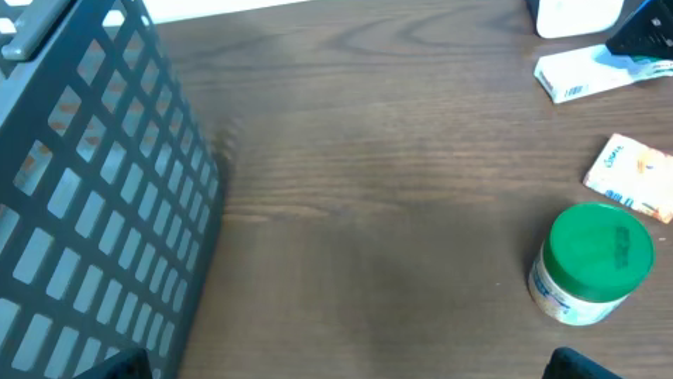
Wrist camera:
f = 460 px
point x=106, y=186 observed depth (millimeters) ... 273
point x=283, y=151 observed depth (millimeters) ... 503
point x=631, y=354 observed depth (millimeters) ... 338
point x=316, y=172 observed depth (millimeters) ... 480
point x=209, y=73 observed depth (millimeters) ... 594
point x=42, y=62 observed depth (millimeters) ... 210
